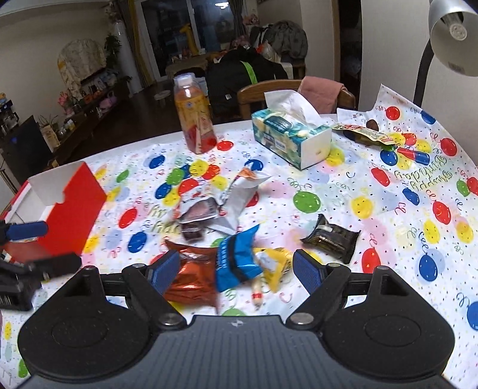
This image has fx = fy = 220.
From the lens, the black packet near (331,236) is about 283mm away.
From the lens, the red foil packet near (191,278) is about 256mm away.
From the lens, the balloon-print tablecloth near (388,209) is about 310mm away.
